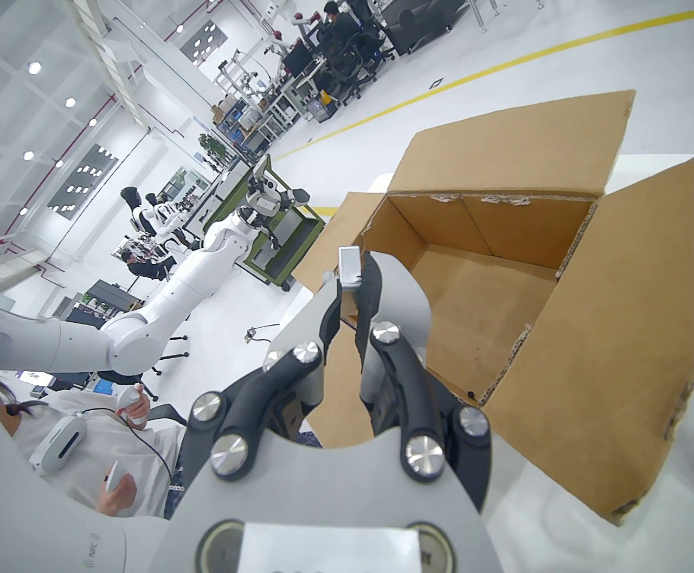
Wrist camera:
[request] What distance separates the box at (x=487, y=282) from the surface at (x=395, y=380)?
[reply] 0.41 meters or so.
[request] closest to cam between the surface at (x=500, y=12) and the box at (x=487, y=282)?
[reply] The box at (x=487, y=282) is nearer the lens.
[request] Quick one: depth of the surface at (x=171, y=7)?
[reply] About 4.50 meters from the camera.
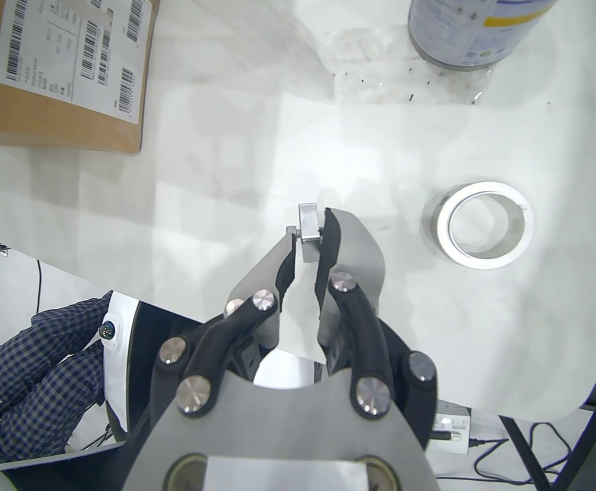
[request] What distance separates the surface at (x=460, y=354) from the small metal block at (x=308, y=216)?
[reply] 0.14 meters or so.
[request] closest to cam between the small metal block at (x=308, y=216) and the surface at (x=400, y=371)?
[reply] The surface at (x=400, y=371) is nearer the lens.
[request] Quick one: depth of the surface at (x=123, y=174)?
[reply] About 0.21 meters from the camera.
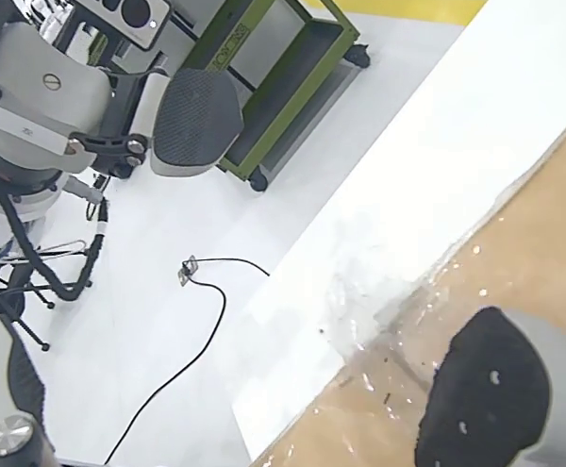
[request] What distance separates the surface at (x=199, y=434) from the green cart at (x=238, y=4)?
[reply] 1.46 meters or so.
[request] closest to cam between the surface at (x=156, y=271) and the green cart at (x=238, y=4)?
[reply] The green cart at (x=238, y=4) is nearer the lens.
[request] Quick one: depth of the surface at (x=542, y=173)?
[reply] About 0.14 meters from the camera.
